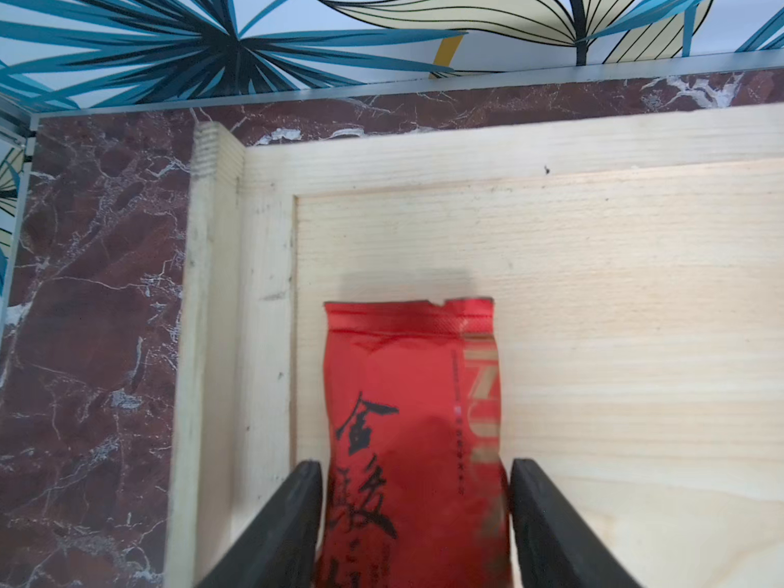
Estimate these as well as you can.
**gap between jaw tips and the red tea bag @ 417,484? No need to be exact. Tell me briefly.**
The red tea bag @ 417,484 lies roughly 2 centimetres from the fingertips.

